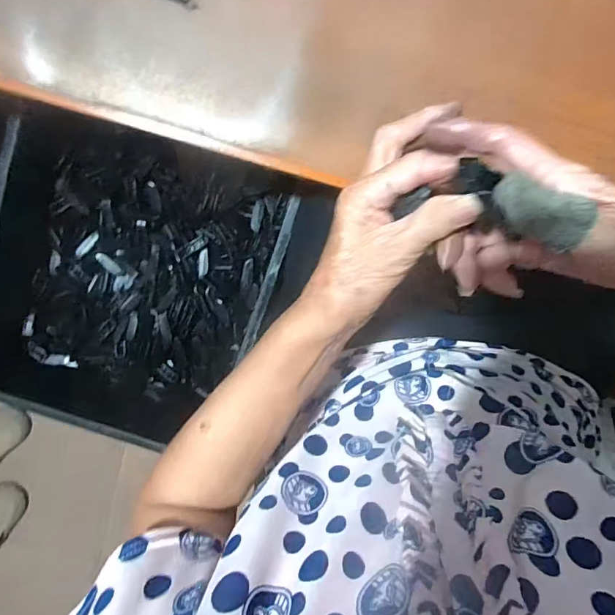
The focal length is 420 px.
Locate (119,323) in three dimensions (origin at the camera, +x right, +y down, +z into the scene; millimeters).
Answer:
(-333, 27, 761)

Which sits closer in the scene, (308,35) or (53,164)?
(308,35)

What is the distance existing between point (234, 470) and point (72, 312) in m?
0.600

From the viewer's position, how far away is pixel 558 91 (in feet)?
1.014

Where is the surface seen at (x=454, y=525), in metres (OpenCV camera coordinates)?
(0.088, 0.129, 0.255)

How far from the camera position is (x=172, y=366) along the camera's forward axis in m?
0.849

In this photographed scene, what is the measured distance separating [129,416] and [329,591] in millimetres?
713

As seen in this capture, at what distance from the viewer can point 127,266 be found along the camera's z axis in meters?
0.742

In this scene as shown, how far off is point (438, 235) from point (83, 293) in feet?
2.359

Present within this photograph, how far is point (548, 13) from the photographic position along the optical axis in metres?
0.298

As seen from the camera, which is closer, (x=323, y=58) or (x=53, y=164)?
(x=323, y=58)

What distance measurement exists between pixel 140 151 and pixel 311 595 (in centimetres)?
64.4

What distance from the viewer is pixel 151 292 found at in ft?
2.479

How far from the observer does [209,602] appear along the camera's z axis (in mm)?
228

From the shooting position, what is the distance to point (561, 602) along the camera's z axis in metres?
0.211

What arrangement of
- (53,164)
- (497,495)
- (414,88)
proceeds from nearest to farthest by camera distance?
(497,495) → (414,88) → (53,164)

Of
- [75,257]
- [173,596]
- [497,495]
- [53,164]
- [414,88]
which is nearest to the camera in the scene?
[173,596]

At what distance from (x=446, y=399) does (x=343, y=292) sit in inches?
6.41

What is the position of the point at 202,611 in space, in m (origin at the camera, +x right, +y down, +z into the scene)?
(-0.054, 0.156, 0.224)

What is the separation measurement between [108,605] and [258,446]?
12.3 centimetres

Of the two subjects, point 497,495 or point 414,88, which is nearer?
point 497,495

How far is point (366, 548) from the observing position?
10.06 inches

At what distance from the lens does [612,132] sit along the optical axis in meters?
0.313
